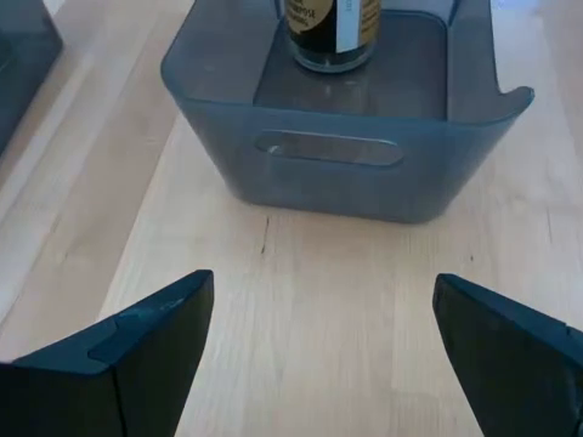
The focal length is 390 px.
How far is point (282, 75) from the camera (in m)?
0.26
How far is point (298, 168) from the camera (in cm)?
17.0
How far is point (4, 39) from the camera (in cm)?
24.6
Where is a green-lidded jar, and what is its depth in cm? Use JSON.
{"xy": [332, 24], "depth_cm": 22.1}
